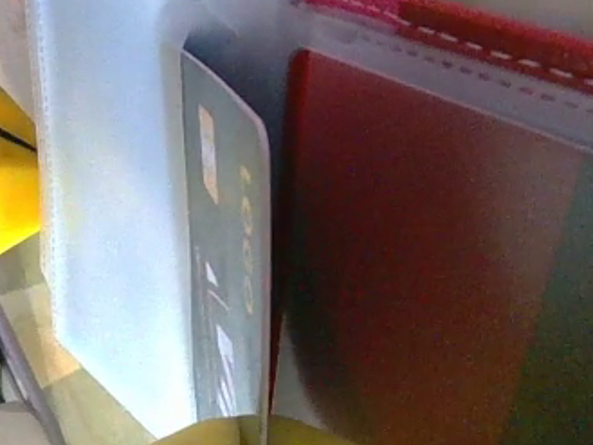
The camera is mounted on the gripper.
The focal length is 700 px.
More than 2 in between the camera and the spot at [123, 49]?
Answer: Yes
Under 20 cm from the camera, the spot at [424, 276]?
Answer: Yes
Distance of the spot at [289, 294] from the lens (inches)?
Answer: 4.1 in
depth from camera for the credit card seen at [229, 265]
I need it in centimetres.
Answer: 10.1 cm
